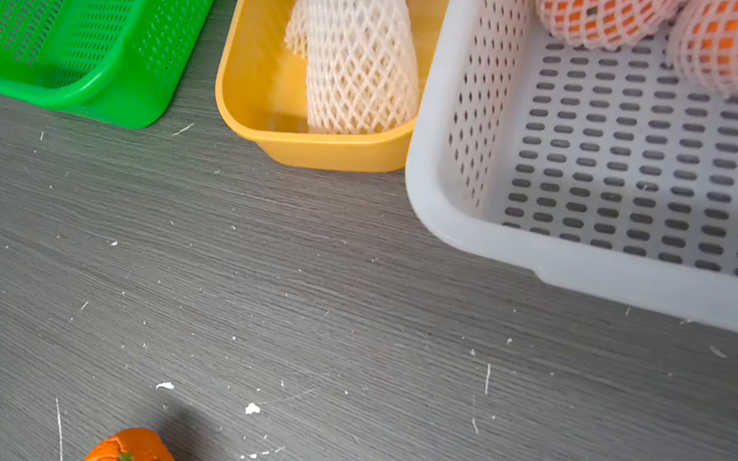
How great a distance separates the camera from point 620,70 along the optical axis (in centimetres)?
30.6

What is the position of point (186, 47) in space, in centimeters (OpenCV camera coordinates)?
(-16.8, -15.4, 36.5)

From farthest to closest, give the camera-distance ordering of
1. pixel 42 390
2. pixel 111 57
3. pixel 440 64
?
1. pixel 42 390
2. pixel 111 57
3. pixel 440 64

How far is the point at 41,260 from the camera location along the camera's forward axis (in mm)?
358

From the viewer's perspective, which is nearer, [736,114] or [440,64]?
[440,64]

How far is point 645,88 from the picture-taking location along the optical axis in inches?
11.79

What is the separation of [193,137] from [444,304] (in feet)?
0.84

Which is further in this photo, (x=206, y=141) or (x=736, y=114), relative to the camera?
(x=206, y=141)

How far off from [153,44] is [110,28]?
0.550ft

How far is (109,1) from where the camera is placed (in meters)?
0.44

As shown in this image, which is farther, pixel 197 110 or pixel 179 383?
pixel 197 110

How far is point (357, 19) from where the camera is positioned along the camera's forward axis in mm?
263

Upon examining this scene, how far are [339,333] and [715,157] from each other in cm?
23.3

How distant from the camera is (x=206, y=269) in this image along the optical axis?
32.1 centimetres

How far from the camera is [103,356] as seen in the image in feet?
1.03

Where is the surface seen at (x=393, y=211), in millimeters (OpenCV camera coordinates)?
(13, -12, 308)

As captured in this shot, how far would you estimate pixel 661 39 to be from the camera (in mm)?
310

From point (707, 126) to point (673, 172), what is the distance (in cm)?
3.1

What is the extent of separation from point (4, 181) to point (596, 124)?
1.811 ft

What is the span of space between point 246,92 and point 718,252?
0.987ft

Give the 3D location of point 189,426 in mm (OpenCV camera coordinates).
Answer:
(-132, 135, 283)

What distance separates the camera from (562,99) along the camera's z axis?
307 mm

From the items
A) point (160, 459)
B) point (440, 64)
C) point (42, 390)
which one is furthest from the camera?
point (42, 390)
